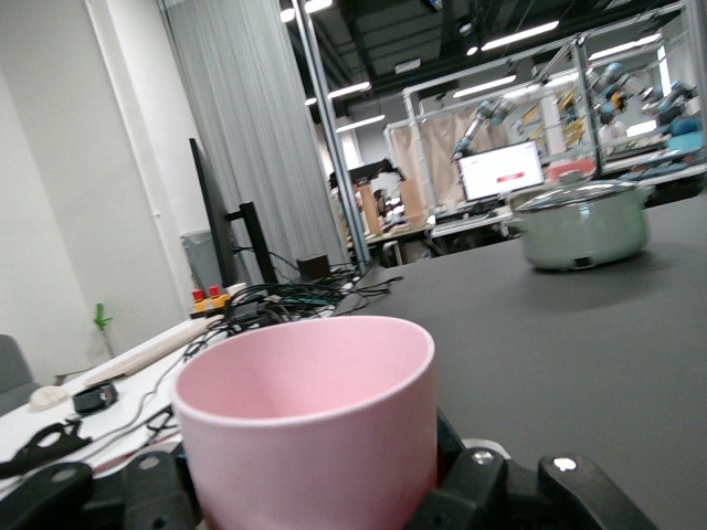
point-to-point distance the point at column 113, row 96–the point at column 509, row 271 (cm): 228.7
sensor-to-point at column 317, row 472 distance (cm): 8.9
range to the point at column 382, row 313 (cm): 94.6
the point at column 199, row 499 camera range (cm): 10.4
